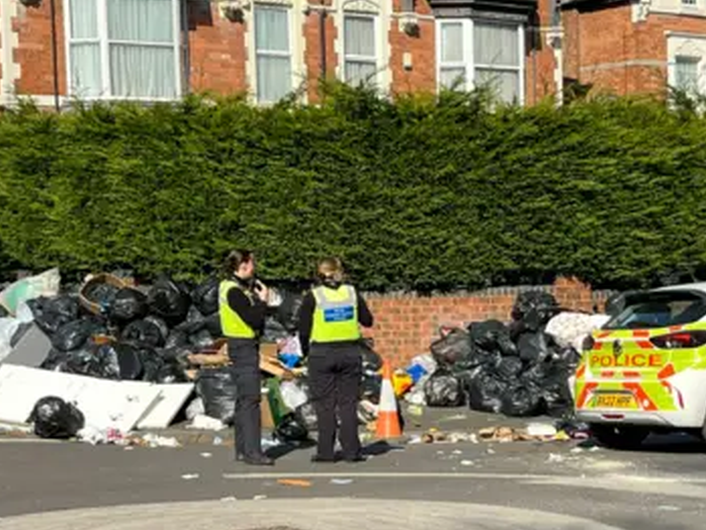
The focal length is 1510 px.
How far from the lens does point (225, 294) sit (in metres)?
12.6

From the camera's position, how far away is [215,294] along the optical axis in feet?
61.8

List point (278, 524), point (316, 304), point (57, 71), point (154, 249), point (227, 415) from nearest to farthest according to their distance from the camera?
1. point (278, 524)
2. point (316, 304)
3. point (227, 415)
4. point (154, 249)
5. point (57, 71)

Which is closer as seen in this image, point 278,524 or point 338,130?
point 278,524

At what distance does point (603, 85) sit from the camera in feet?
110

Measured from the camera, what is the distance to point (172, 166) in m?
19.2

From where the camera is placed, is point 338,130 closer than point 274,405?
No

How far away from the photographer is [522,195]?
20.3m

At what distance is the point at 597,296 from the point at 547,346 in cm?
291

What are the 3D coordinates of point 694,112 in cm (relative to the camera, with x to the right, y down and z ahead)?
(505, -226, 2213)

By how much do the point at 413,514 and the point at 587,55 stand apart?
83.9ft

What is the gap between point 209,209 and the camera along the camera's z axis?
1925 cm

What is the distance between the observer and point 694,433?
1412 cm

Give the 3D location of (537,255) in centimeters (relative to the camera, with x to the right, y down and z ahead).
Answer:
(251, -12, 2054)

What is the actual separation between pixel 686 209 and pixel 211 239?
701 cm

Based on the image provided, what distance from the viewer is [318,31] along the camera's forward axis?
2794 cm

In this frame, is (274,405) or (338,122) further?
(338,122)

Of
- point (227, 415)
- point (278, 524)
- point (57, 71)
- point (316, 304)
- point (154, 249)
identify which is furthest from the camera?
point (57, 71)

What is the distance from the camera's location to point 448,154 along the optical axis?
19680 millimetres

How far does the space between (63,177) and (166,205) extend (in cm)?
144

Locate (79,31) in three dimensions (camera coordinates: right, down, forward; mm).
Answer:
(-4511, -3870, 25365)

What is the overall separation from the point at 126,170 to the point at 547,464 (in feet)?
27.3

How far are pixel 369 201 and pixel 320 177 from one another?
72 cm
